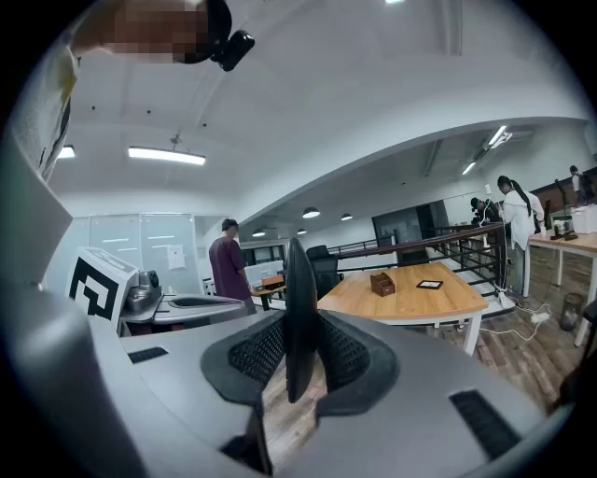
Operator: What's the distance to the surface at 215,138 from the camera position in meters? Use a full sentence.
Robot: In this image, the depth of the surface at 215,138 is roughly 2.33 meters.
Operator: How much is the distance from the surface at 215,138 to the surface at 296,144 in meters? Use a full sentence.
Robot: distance from the surface at 215,138 to the surface at 296,144 is roughly 1.73 meters
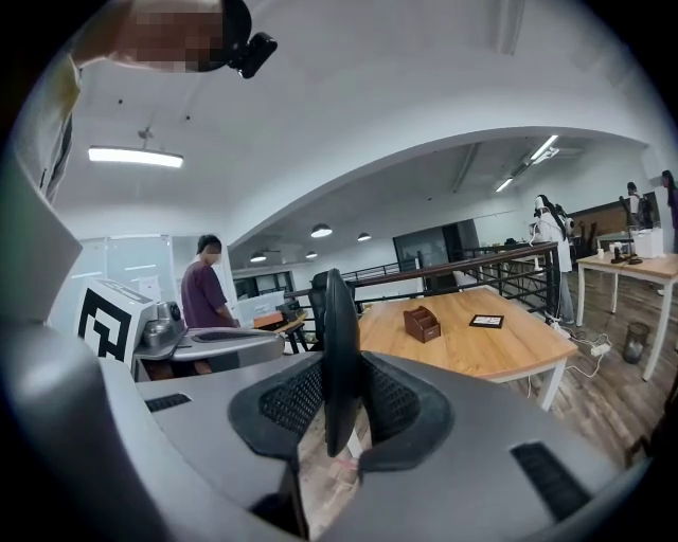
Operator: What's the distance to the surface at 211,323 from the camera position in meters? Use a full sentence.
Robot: In this image, the depth of the surface at 211,323 is roughly 0.97 meters.
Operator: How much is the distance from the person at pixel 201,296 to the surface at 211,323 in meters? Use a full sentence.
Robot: distance from the person at pixel 201,296 to the surface at 211,323 is roughly 0.21 meters
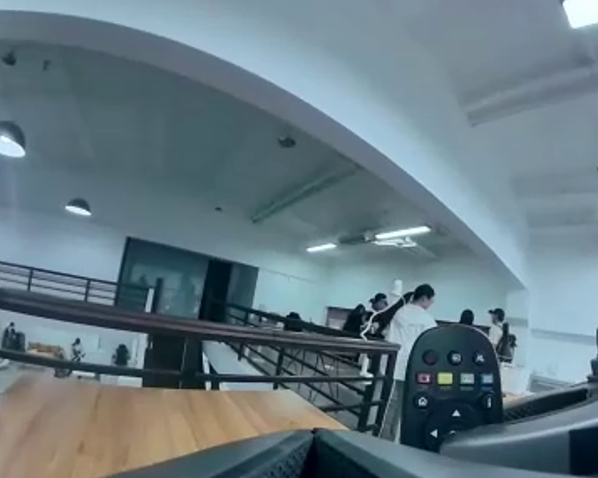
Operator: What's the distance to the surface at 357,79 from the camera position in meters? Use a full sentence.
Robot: In this image, the depth of the surface at 357,79 is roughly 1.68 meters.
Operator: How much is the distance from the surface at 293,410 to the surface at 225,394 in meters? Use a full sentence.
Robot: distance from the surface at 293,410 to the surface at 225,394 is roughly 0.27 meters
